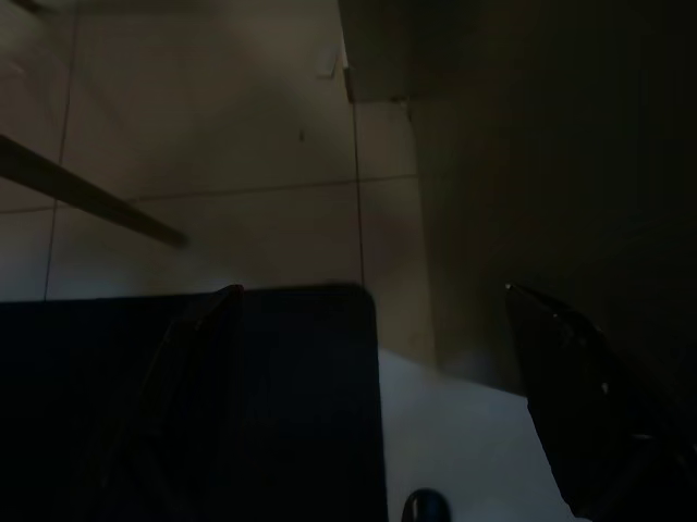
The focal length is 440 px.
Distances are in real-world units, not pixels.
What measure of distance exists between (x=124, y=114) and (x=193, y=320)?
0.92 meters

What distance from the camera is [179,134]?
33.03 inches

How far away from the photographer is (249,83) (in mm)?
848

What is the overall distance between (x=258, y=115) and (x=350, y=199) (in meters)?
0.26

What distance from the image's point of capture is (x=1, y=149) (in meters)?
0.44

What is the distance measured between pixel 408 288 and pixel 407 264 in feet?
0.13

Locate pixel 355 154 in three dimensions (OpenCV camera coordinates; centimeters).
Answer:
(1.2, -19.1, 78.3)

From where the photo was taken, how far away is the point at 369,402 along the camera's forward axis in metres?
0.66

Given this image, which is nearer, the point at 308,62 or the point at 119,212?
the point at 119,212

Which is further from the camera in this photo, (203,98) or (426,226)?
(203,98)

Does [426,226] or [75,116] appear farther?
[75,116]

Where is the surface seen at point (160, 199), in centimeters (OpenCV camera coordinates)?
(-35.5, -11.6, 81.6)

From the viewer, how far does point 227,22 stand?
0.88 metres

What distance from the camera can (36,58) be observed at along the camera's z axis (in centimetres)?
88.4

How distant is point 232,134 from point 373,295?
1.367ft

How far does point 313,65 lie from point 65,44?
52.2 centimetres

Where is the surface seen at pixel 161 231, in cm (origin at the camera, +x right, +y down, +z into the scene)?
(-31.8, -5.1, 73.6)

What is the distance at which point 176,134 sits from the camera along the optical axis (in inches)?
33.03

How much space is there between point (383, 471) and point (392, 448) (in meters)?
0.04

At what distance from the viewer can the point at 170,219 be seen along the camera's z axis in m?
0.81

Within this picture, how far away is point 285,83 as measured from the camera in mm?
839
